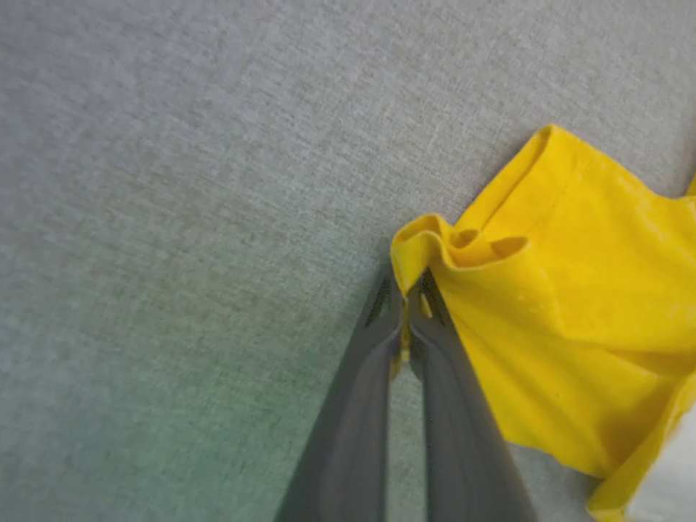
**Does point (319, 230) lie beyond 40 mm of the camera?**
yes

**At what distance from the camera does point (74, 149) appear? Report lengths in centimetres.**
8.6 cm, roughly.

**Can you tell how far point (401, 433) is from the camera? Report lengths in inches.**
Close to 4.1 in.

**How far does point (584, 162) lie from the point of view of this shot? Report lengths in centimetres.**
The camera is 10.7 cm from point (584, 162).

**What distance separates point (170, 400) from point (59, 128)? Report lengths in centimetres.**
roughly 6.8 cm

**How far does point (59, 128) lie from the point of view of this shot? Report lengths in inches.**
The depth is 3.3 in.

